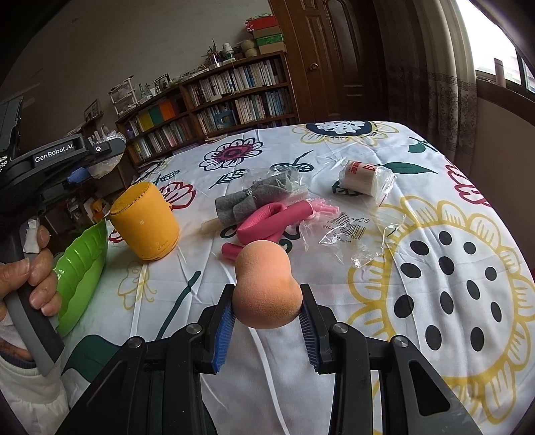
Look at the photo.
To crop away whatever lies beyond the wrapped white roll, on the side opposite the yellow cylindrical speaker, which edge of the image would you trim, left or right?
A: right
B: left

A

As a shutter curtain closes across the frame starting from the right, which is hidden last, the yellow cylindrical speaker or the wrapped white roll?
A: the wrapped white roll
B: the yellow cylindrical speaker

B

A curtain is raised over the photo from its bottom edge. Which of the orange gourd-shaped sponge or the wrapped white roll gets covered first?
A: the orange gourd-shaped sponge
B: the wrapped white roll

A

Calling sorted(objects, key=lambda o: o.y) on pixel coordinates with y pointing down, which is first, the orange gourd-shaped sponge or the wrapped white roll?
A: the orange gourd-shaped sponge
B: the wrapped white roll

B

